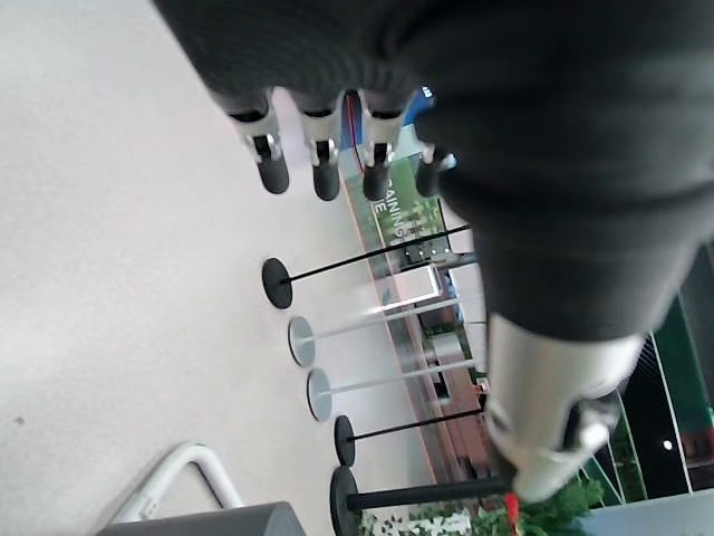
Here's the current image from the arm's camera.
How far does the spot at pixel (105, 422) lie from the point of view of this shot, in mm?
679 millimeters
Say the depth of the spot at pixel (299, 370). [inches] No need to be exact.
61 inches
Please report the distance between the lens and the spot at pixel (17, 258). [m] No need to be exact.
0.63 meters
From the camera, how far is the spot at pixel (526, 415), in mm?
110 millimeters
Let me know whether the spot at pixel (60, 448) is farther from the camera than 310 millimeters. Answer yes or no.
yes
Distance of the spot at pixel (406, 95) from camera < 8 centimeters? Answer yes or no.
no
